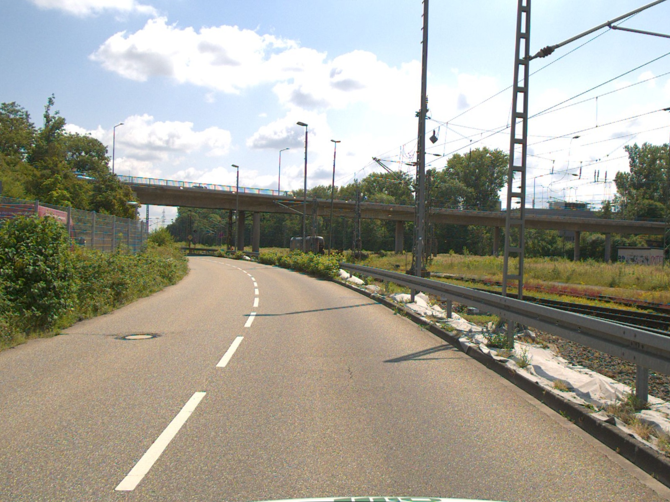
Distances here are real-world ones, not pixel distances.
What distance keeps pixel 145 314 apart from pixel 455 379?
9.24 m

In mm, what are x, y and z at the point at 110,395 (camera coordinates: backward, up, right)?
(-6984, -1406, -2295)

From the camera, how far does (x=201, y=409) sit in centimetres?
645

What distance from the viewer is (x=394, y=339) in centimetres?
1135

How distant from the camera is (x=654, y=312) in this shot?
1974cm

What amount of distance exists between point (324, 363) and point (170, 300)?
11.3 metres

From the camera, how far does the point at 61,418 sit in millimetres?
6066

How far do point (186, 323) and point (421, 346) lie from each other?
5.20m

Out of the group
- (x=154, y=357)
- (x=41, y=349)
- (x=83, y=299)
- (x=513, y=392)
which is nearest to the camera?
(x=513, y=392)

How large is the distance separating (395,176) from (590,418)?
3968cm

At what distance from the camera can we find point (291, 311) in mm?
16149

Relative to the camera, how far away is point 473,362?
9004 millimetres

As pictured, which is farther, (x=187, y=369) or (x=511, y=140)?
(x=511, y=140)

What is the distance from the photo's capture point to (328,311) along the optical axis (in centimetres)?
1627

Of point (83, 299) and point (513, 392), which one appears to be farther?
point (83, 299)

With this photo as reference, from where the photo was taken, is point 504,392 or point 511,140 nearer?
point 504,392

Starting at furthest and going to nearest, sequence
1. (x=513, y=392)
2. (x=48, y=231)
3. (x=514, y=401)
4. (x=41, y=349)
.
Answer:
(x=48, y=231), (x=41, y=349), (x=513, y=392), (x=514, y=401)

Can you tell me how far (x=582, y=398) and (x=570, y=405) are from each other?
0.14 m

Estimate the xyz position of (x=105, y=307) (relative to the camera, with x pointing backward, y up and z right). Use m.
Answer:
(-15.30, -1.21, -5.14)

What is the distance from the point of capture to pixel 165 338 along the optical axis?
11308 millimetres

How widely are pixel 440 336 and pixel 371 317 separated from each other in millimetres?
3252

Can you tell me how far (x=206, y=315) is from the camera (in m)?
15.2

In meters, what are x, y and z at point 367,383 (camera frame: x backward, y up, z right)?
(-7.63, -1.43, 0.37)
